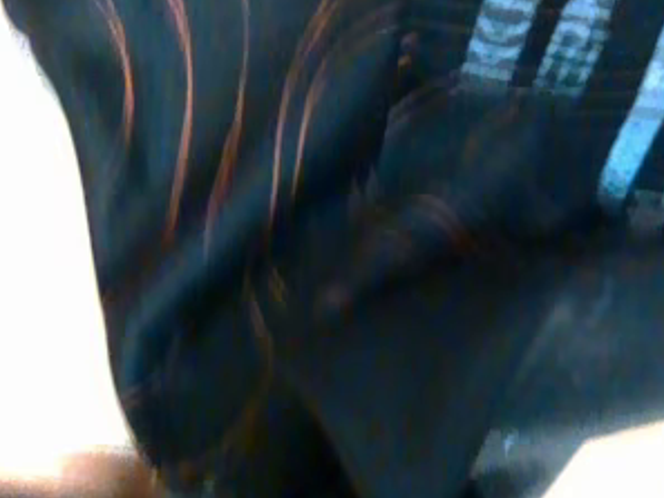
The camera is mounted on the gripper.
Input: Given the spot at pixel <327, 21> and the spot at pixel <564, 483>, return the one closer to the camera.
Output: The spot at pixel <327, 21>.
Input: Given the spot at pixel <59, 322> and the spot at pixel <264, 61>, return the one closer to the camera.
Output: The spot at pixel <264, 61>.
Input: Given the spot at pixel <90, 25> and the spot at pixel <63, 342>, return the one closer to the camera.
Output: The spot at pixel <90, 25>.
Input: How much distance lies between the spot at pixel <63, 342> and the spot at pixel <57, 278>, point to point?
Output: 2.3 cm.
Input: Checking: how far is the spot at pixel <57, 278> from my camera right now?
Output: 19.3 cm.
